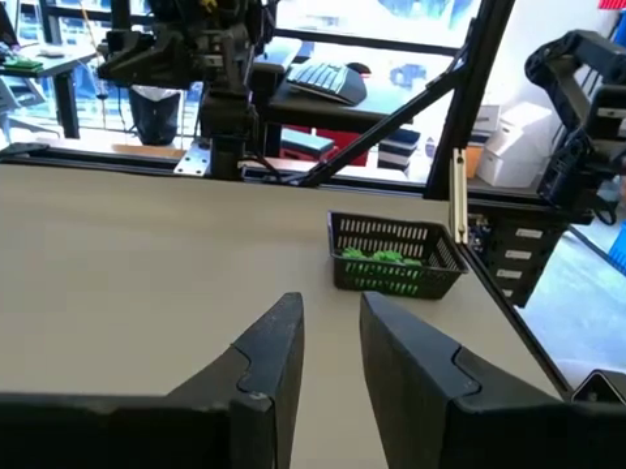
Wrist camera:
Work out how far the surface at (437, 369) is from the camera's viewpoint.
Answer: 0.2 feet
What distance is the surface at (77, 42) from the camera at?
Answer: 10.1 feet
Does the surface at (28, 91) fall at a range of less than 4.3 feet from the camera?
Answer: No
How far does the surface at (382, 51) lie from the point of view of this shot?
Answer: 9.2 feet
Between the surface at (131, 306) and the surface at (1, 89), which is further from where the shot was taken?
Answer: The surface at (1, 89)
the depth at the surface at (498, 93)?
Answer: 9.9 feet
